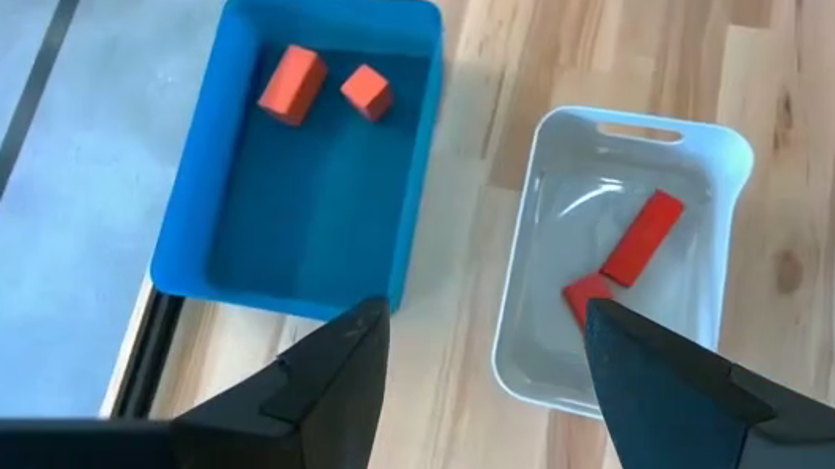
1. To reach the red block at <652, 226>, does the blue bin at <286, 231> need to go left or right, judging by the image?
right
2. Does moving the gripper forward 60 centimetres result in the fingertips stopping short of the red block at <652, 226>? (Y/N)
N
